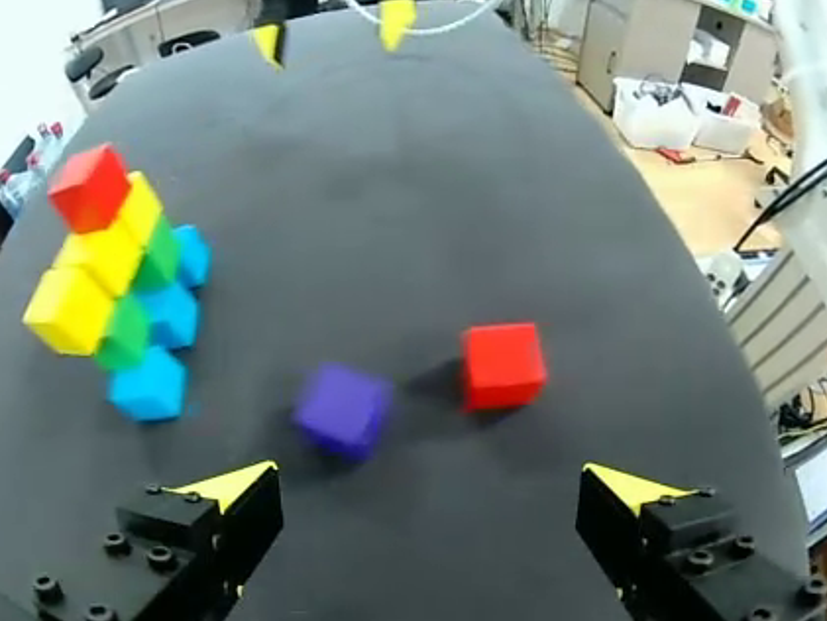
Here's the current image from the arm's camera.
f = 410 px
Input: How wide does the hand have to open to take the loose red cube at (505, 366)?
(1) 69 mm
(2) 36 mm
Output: (2) 36 mm
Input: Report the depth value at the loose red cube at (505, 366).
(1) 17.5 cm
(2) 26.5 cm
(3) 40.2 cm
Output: (1) 17.5 cm
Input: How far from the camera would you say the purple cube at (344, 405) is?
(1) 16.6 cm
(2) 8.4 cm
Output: (1) 16.6 cm
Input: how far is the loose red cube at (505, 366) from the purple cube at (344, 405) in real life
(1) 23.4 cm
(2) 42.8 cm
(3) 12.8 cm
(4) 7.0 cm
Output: (4) 7.0 cm
